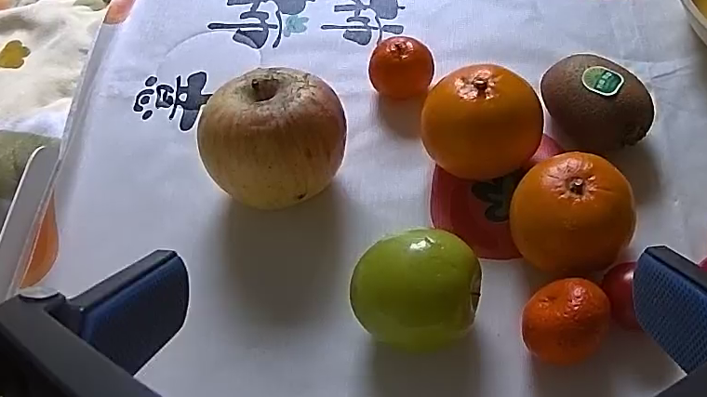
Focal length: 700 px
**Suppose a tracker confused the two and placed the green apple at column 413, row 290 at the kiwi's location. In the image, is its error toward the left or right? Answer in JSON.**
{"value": "right"}

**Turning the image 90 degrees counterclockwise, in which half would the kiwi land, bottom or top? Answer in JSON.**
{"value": "top"}

